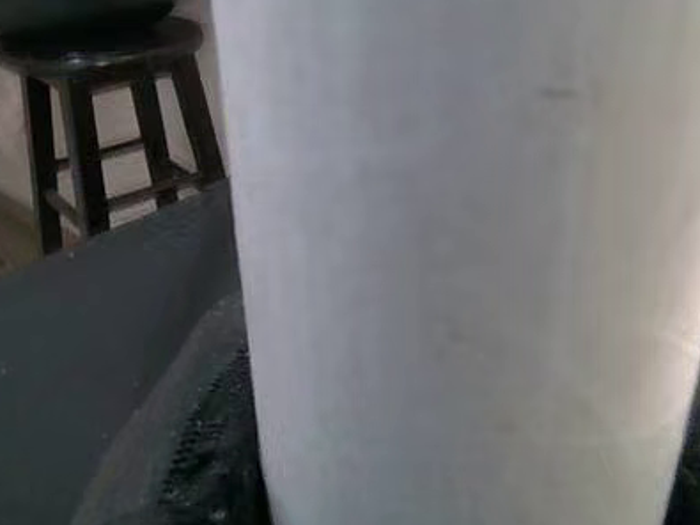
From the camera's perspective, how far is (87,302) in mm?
340

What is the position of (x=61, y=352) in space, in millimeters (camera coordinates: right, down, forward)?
(-122, 38, 312)

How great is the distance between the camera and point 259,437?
0.210ft

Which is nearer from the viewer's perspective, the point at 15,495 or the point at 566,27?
the point at 566,27

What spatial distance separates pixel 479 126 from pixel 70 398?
27.4 centimetres

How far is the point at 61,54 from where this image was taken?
86.1cm

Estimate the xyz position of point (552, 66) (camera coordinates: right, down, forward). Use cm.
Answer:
(1.4, -1.3, 4.7)

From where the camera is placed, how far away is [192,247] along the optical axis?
379 millimetres

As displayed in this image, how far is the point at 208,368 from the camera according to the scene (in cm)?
7.0

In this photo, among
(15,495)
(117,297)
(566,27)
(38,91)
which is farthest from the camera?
(38,91)

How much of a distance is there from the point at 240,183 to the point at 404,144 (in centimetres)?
1.4

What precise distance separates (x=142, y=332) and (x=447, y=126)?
0.962 ft

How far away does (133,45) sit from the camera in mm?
895

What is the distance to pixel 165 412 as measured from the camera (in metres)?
0.067

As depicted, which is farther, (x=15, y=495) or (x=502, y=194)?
(x=15, y=495)

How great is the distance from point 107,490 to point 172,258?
0.319 m

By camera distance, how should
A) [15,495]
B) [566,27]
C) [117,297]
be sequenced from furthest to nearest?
[117,297], [15,495], [566,27]

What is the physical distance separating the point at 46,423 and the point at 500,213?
0.874 ft

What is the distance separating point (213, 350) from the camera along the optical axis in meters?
0.072

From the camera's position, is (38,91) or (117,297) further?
(38,91)

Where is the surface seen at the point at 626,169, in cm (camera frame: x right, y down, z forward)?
(2.0, -0.7, 5.1)

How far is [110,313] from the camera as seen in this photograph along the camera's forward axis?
0.334m

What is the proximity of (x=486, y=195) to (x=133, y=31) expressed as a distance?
0.950 m
